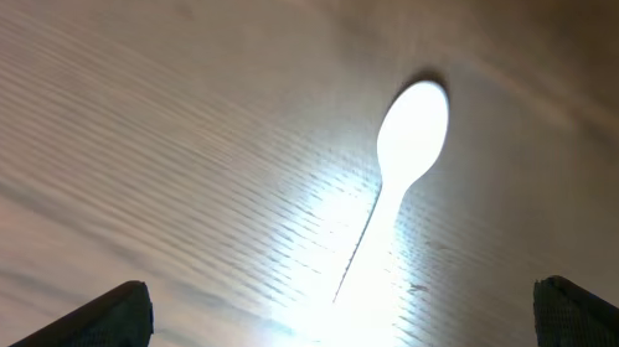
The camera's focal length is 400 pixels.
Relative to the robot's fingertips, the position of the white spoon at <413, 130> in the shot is higher.
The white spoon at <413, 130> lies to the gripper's right.
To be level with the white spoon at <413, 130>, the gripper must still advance 13.1 centimeters.
